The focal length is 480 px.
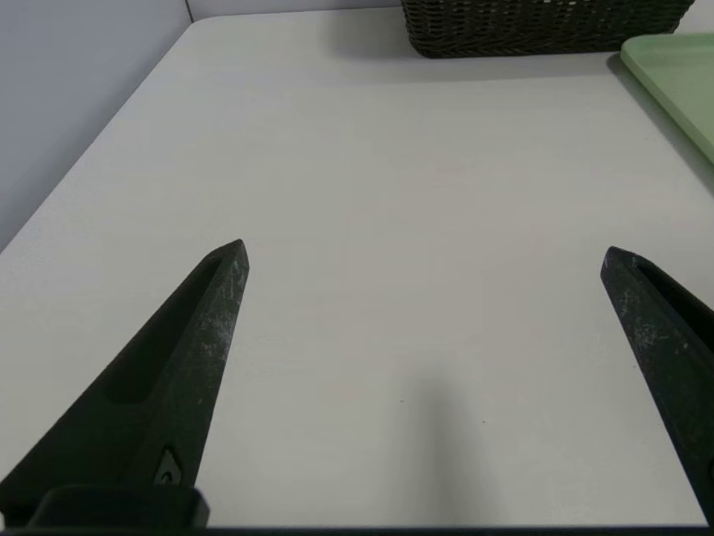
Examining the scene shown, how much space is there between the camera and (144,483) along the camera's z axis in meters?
0.068

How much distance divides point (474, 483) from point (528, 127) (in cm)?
25.9

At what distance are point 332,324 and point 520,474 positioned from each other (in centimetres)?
10.3

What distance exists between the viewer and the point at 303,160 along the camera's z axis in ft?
1.091

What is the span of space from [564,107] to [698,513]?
291mm

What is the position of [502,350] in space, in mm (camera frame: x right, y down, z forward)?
(64, 36, 207)

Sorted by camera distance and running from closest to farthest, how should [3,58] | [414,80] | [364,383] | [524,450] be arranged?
[524,450], [364,383], [3,58], [414,80]

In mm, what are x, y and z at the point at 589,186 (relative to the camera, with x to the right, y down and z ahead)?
(142, -50, 284)

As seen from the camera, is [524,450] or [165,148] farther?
[165,148]

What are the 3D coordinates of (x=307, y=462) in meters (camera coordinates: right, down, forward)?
(-0.018, 0.073, 0.181)

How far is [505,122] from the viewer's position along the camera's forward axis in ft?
1.134

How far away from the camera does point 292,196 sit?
0.995 ft

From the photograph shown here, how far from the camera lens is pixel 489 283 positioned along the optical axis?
0.775 ft

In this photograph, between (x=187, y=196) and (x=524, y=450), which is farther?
(x=187, y=196)

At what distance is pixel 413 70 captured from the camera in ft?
1.393

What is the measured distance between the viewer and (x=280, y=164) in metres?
0.330

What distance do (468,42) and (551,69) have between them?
76 millimetres

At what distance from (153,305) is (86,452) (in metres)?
0.191

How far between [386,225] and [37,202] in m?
0.241

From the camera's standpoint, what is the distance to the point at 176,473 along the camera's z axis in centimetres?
7.9

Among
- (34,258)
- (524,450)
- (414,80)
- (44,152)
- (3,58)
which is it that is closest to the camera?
(524,450)

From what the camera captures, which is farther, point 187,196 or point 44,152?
point 44,152

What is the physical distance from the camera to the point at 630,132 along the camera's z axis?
32.3 cm
